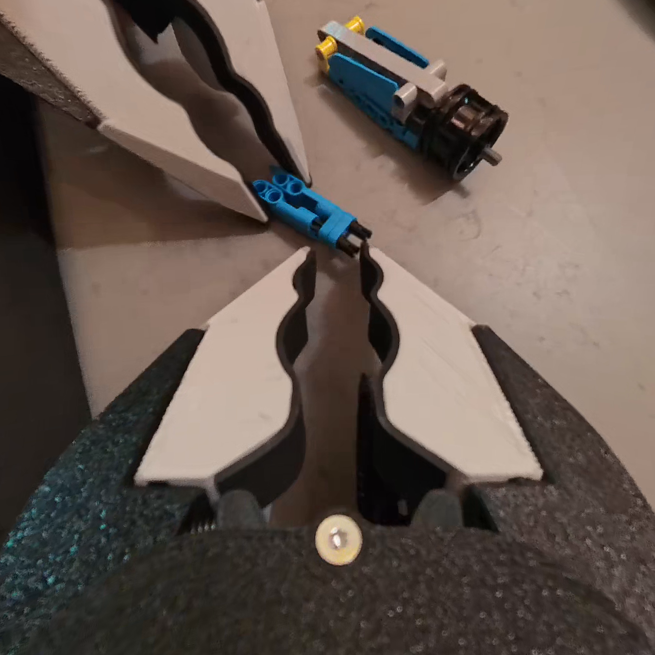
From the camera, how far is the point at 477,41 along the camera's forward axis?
0.171 meters

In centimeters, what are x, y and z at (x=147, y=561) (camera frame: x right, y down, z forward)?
(-2.2, 2.9, 5.4)

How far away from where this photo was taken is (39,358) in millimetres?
147

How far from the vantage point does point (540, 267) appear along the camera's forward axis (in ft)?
0.504

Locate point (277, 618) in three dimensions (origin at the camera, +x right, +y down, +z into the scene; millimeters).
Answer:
(-5, 32, 49)

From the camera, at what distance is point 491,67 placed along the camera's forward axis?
16.9cm

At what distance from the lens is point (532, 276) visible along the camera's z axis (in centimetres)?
15.3

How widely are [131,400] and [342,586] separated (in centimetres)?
5.2

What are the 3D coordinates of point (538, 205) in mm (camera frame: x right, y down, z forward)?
(90, -53, 157)

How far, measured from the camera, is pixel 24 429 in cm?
13.9

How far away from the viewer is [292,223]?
156 millimetres

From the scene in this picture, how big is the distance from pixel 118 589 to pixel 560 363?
5.92 inches

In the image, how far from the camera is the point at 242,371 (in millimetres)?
84

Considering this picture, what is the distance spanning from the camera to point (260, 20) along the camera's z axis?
0.407 feet
